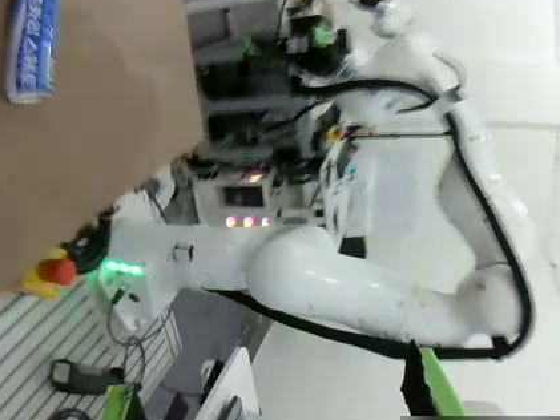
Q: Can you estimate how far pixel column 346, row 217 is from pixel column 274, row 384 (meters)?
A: 1.50 meters.
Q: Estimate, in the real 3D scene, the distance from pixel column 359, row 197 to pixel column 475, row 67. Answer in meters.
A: 1.98 meters.
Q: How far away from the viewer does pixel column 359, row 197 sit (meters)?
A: 2.67 meters.
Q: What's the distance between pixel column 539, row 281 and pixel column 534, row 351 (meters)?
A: 0.92 meters.
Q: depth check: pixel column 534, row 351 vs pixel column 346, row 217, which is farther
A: Pixel column 534, row 351.
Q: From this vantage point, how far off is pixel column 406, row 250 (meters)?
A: 4.38 meters.
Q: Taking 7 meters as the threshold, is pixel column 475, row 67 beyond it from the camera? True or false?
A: False.
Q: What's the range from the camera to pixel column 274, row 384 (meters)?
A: 3.40 meters.
